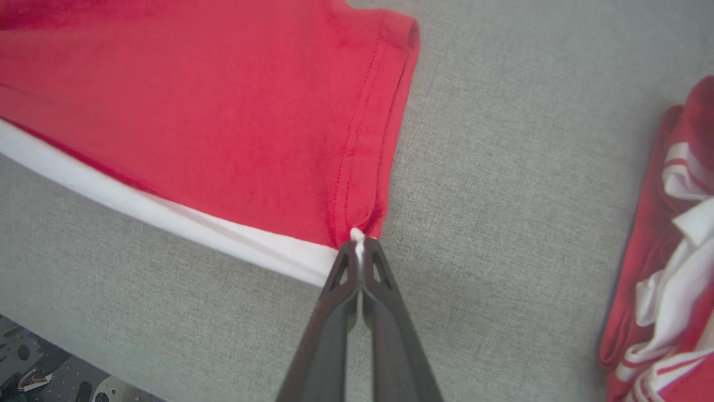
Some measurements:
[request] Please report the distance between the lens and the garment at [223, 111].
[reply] About 16 cm
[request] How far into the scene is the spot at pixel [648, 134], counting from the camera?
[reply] About 14 cm
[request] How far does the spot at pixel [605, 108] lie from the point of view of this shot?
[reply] About 14 cm
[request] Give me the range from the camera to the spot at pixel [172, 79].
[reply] About 16 cm
